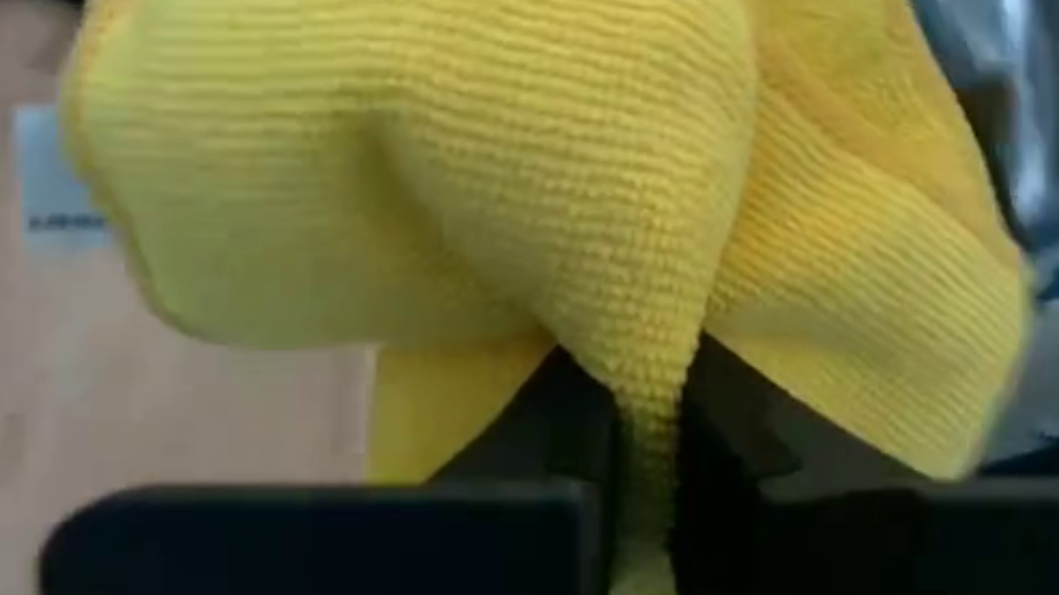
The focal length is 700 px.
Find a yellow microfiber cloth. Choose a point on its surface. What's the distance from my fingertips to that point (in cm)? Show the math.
Where the fingertips would meet: pixel (638, 342), depth ≈ 10.9 cm
Yellow microfiber cloth: pixel (512, 99), depth ≈ 8.0 cm
Forward = object depth - fingertip depth = 8.0 - 10.9 = -2.9 cm
Right of the fingertips ≈ -1.7 cm
Down from the fingertips ≈ -3.3 cm
Distance = √(forward² + right² + down²) = √((-2.9)² + (-1.7)² + (-3.3)²) = 4.7 cm
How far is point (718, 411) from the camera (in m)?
0.070
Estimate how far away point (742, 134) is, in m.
0.090
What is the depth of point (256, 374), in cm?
42.1
